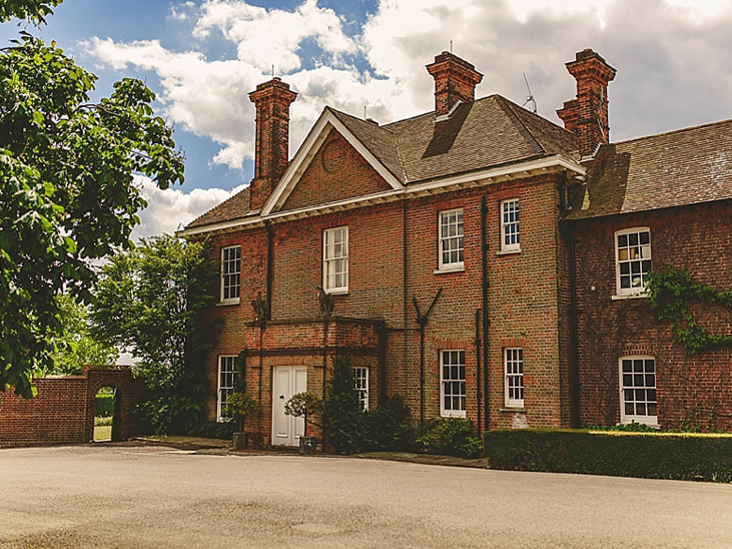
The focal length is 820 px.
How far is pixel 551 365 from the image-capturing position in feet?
65.8

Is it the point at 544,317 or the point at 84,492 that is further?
the point at 544,317

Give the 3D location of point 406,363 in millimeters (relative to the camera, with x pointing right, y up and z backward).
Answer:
(1122, -2480, -22964)

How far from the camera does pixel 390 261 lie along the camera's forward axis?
23.7 meters

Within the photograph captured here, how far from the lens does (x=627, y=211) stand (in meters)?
19.9

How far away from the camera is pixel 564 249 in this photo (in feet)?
68.4

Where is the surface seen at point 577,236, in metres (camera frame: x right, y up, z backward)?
(5.39, 0.96, -20.89)

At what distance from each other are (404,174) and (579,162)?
504 cm

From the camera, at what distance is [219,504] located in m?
12.3

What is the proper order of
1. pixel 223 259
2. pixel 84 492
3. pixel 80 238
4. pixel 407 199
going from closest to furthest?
pixel 80 238
pixel 84 492
pixel 407 199
pixel 223 259

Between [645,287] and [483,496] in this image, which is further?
[645,287]

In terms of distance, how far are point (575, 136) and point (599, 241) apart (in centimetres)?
709

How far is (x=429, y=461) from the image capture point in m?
19.7

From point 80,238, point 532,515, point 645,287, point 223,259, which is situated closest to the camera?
point 80,238

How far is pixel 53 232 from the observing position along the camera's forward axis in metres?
7.80

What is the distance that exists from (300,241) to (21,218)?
18.9 m

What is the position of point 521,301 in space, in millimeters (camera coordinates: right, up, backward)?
(3949, -675, -20854)

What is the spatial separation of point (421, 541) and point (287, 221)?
18147 mm

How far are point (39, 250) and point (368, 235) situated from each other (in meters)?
16.8

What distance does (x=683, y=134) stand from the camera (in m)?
22.1

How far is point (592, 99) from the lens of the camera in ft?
77.0

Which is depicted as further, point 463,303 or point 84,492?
point 463,303

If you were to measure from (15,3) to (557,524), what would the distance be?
28.3ft
